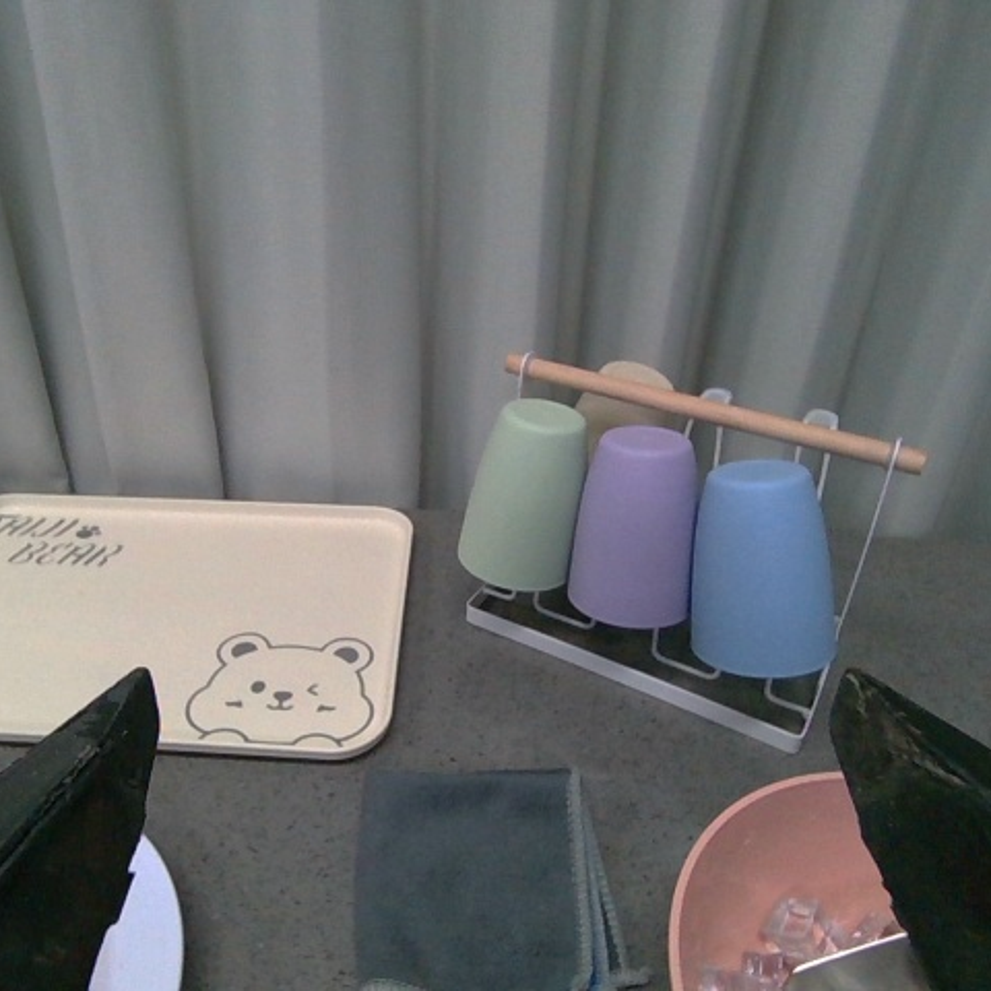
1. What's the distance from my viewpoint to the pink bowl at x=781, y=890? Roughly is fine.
360 millimetres
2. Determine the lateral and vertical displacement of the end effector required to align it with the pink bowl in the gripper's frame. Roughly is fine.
Right by 156 millimetres, then down by 258 millimetres
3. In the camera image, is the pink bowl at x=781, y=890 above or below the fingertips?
Below
